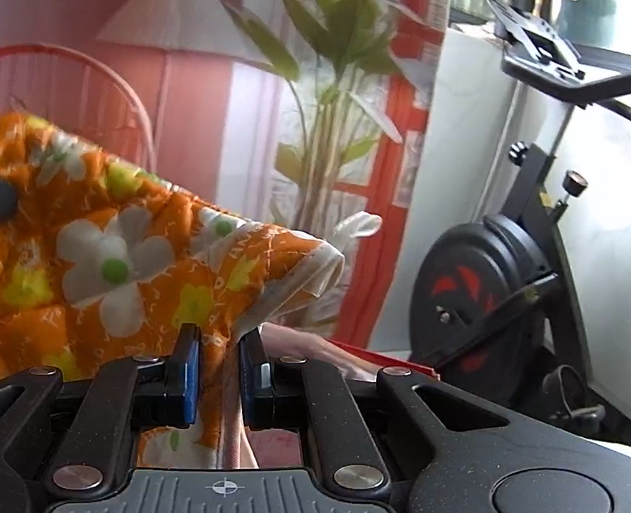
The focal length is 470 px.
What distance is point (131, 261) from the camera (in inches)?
6.29

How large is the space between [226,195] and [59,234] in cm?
64.4

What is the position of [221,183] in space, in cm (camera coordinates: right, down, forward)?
(-16.0, -12.5, 80.3)

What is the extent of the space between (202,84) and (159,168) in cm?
16.0

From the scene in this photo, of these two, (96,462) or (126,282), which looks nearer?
(96,462)

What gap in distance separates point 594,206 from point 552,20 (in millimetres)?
652

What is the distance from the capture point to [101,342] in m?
0.152

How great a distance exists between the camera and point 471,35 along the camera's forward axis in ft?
3.928

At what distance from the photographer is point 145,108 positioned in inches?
27.88

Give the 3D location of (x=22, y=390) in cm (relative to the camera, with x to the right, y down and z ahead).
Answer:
(-5.4, 2.6, 7.5)

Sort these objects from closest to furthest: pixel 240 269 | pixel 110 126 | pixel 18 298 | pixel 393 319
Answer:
pixel 240 269 → pixel 18 298 → pixel 110 126 → pixel 393 319

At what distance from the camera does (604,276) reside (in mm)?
1048

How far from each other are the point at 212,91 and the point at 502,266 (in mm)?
714

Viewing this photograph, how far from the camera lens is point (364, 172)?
88.1 centimetres

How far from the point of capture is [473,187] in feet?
4.534

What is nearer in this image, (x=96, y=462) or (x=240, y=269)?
(x=96, y=462)

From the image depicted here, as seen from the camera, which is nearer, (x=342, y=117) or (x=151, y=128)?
(x=151, y=128)

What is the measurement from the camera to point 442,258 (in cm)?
122.2

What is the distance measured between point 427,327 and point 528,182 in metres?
0.474

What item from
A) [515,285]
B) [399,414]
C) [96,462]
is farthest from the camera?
[515,285]

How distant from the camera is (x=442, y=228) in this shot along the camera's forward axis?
1.388 metres

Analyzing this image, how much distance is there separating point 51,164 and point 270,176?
2.140 ft

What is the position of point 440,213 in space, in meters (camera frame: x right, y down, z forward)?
(0.370, -0.120, 1.370)
